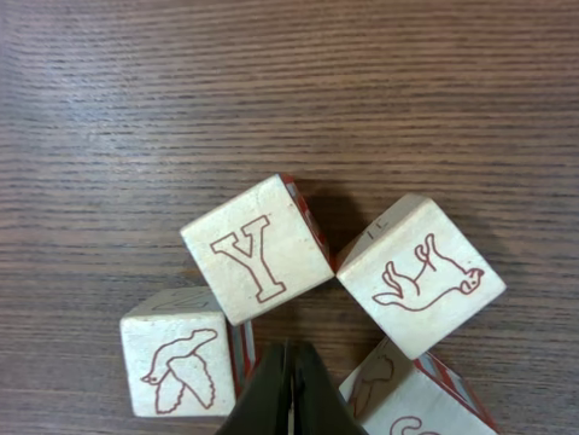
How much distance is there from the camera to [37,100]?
0.136 metres

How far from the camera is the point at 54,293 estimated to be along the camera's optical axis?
14.2 cm

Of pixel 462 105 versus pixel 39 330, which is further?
pixel 39 330

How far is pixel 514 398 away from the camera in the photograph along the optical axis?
126 mm

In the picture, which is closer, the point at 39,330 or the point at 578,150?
the point at 578,150

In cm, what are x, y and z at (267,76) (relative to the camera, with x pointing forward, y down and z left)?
(12.6, -4.5, 0.7)

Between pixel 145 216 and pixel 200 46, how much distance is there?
60 mm

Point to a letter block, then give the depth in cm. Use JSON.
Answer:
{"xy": [253, 253], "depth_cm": 10.0}

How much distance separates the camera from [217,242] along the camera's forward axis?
10.1 cm

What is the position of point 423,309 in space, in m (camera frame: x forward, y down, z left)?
(0.096, 0.023, -0.033)

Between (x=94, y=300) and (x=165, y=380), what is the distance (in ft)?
0.167

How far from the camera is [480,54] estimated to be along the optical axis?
0.386 feet

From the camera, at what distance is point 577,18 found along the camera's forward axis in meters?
0.114

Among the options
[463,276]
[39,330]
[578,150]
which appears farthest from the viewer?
[39,330]

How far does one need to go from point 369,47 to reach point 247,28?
1.55 inches

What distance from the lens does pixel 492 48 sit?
0.385 feet

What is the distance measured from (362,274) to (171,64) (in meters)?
0.092

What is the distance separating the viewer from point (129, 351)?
10.8 centimetres
